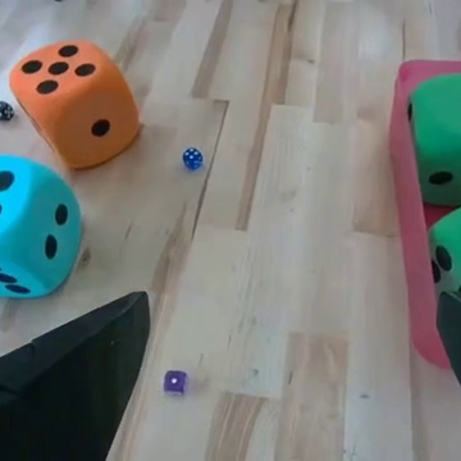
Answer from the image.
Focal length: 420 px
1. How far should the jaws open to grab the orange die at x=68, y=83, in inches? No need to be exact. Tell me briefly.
The width across the orange die at x=68, y=83 works out to 3 inches.
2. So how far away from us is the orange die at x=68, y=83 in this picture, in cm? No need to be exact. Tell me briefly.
The depth of the orange die at x=68, y=83 is 33 centimetres.
